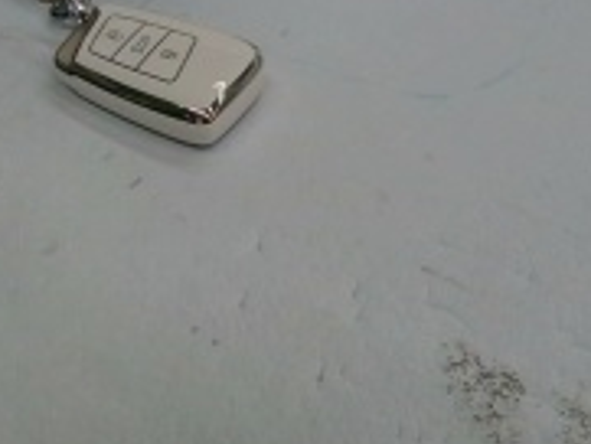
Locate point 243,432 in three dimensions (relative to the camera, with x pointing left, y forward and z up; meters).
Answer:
(0.012, 0.152, -0.046)

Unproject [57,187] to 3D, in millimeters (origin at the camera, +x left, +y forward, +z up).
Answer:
(69, 199, 10)

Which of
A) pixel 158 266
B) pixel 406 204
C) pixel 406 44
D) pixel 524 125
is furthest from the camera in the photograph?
pixel 406 44

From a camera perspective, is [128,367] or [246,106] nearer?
[128,367]

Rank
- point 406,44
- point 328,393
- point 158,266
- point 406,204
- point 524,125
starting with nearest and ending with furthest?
point 328,393 → point 158,266 → point 406,204 → point 524,125 → point 406,44

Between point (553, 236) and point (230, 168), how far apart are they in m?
0.089

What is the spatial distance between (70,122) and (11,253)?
55 mm

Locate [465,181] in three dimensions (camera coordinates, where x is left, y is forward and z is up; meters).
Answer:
(-0.047, 0.209, 0.011)

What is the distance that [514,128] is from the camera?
0.741ft

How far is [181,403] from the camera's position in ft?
0.510

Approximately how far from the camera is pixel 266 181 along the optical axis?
0.674 feet

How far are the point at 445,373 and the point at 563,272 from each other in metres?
0.045

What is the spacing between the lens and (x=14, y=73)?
0.770 ft

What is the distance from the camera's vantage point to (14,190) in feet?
0.648

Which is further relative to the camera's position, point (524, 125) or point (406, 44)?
point (406, 44)

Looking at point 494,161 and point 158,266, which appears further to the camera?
point 494,161

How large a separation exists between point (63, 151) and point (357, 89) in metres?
0.095

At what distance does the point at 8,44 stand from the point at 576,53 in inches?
7.64

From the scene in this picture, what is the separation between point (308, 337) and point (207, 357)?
2.5 centimetres

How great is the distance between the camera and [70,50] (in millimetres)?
223

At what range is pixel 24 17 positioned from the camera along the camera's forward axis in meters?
0.258

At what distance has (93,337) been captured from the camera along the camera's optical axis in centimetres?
16.6

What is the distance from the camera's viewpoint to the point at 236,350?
166 millimetres
